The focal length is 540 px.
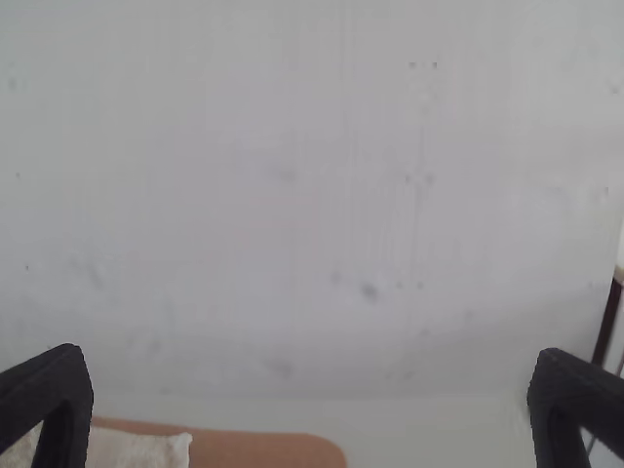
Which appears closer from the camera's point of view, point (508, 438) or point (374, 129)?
point (508, 438)

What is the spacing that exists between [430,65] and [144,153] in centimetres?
40.7

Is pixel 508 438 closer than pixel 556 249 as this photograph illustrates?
Yes

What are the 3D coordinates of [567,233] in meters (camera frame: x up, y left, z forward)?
(0.020, -0.386, 0.756)

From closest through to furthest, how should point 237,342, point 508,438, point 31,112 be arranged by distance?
1. point 508,438
2. point 31,112
3. point 237,342

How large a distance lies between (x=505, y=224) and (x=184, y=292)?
0.487 meters

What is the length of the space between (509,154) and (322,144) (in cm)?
26.5

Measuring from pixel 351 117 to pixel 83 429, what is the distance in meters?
0.638

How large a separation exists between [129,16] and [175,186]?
0.845ft

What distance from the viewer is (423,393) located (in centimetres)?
85.9

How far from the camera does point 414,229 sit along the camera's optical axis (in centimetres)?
75.2

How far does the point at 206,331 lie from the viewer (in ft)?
2.655

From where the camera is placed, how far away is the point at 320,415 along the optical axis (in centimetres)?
49.8

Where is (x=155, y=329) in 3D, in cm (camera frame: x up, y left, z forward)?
(-13.1, 25.9, 80.7)

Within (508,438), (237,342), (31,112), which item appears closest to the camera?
(508,438)

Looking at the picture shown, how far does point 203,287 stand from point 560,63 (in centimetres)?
61.9

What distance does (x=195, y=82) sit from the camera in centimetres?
66.7

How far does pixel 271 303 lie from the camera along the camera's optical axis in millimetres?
794

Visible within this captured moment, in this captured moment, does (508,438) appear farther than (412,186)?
No

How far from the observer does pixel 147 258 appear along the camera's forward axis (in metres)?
0.764

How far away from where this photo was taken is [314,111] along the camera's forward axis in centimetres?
68.7

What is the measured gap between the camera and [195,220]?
2.444 feet

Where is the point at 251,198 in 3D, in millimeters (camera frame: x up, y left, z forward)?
(66, 94, 733)
